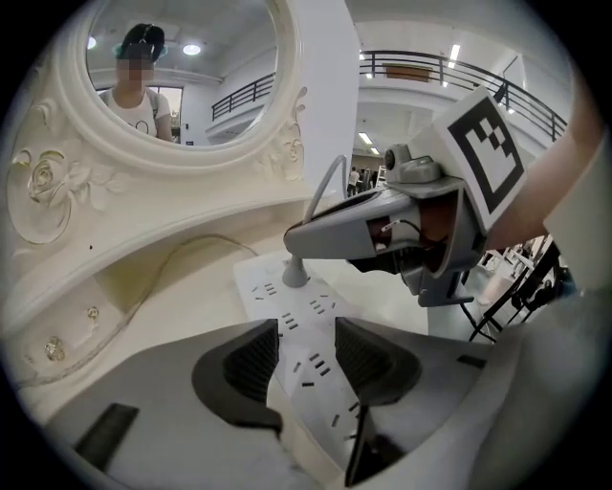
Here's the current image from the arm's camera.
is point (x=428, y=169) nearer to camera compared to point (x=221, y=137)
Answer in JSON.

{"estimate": true}

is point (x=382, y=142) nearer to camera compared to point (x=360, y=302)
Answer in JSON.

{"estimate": false}

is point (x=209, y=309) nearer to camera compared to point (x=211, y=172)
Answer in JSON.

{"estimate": true}

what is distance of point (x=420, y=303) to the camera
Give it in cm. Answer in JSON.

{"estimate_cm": 10.5}

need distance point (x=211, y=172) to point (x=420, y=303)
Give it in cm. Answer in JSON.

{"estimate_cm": 35.9}

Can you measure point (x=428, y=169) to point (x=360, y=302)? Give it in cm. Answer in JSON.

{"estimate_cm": 16.4}

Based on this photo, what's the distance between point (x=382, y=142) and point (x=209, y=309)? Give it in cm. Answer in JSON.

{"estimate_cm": 519.5}

